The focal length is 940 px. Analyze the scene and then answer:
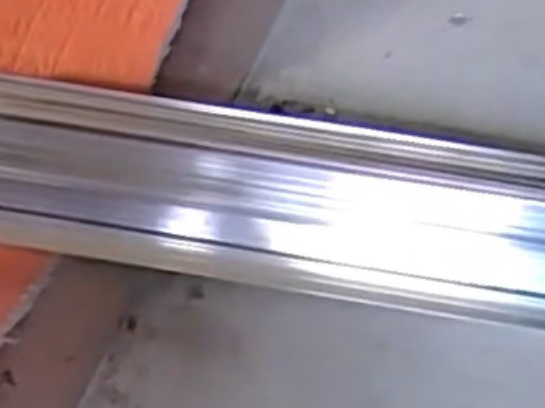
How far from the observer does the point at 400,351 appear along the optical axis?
0.467 m

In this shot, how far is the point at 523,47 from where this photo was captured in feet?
1.932

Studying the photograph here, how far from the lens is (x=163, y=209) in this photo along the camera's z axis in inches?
19.49

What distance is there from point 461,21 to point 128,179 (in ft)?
0.786

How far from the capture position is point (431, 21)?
0.597 m

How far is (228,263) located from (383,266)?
0.080m

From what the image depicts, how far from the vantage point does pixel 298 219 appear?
1.618ft

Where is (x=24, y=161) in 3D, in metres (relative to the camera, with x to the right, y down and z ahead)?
(-0.132, -0.022, 0.500)

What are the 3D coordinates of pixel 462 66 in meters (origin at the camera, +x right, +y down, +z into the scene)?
(0.114, -0.082, 0.580)

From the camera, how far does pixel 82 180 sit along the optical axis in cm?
49.8

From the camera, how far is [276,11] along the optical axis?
0.593 m

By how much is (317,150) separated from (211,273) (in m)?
0.085

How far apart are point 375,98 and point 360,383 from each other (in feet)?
0.616

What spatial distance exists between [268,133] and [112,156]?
3.28 inches

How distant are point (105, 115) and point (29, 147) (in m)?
0.044

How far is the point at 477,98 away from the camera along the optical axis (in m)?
0.570

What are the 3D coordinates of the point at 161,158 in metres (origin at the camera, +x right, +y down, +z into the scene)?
(-0.058, -0.024, 0.496)

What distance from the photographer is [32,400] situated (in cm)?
45.1
